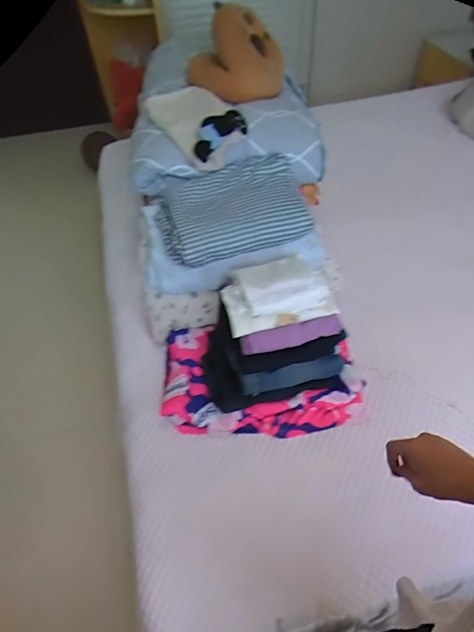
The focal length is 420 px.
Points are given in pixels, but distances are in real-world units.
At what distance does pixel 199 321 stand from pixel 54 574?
3.253ft

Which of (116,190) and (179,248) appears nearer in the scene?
(179,248)

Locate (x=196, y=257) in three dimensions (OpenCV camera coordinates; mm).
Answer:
(-97, -141, 1019)

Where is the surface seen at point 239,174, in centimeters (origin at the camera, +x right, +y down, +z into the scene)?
(0.7, -38.0, 112.4)

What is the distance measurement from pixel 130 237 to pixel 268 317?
1.953 ft

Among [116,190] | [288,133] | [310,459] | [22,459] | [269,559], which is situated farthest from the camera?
[116,190]

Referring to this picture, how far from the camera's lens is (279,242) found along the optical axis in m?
1.072

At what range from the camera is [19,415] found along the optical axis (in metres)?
1.452

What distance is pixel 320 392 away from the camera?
1015mm

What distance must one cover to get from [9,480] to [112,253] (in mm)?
836

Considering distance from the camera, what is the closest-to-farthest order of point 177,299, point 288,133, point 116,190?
point 177,299
point 288,133
point 116,190

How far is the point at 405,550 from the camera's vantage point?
0.831 meters

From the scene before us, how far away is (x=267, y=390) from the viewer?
984 mm

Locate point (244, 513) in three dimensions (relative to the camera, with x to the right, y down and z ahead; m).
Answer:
(0.017, 0.415, 0.879)

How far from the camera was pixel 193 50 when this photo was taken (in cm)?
157.3

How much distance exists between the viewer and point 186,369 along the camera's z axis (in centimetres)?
105.9

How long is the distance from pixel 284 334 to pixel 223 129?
0.551 m

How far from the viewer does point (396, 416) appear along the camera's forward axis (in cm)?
108.8

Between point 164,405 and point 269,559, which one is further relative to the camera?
point 164,405

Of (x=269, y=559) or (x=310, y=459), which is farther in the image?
(x=310, y=459)

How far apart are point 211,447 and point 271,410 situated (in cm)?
16.6

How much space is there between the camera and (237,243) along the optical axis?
1.053 metres

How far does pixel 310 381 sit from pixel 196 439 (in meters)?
0.303
